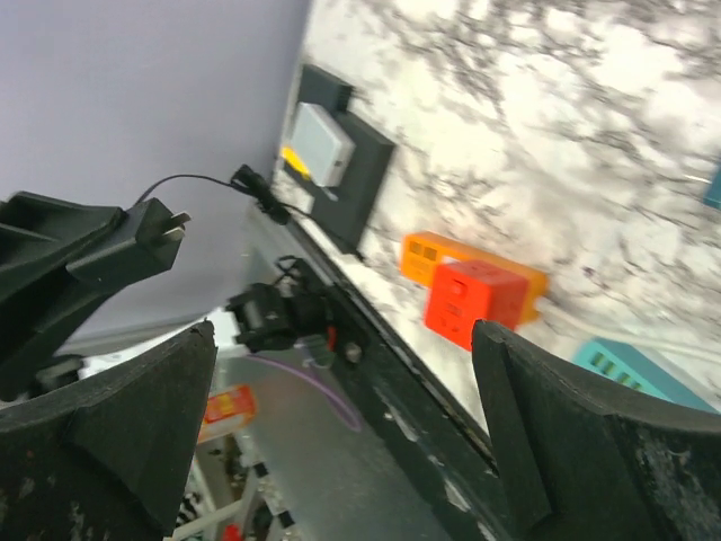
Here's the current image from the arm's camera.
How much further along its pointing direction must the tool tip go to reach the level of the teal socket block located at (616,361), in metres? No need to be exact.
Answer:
The teal socket block located at (616,361) is 0.08 m ahead.
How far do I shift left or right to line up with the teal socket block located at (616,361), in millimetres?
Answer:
Just about 197 mm right.
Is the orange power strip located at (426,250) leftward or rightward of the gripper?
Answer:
The answer is right.
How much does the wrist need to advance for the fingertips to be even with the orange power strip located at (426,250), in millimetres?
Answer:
238 mm forward.
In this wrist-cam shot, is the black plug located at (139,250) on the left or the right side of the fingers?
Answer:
It's left for the black plug located at (139,250).
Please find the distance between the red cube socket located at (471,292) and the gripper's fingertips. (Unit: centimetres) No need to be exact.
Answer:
I estimate 22 cm.
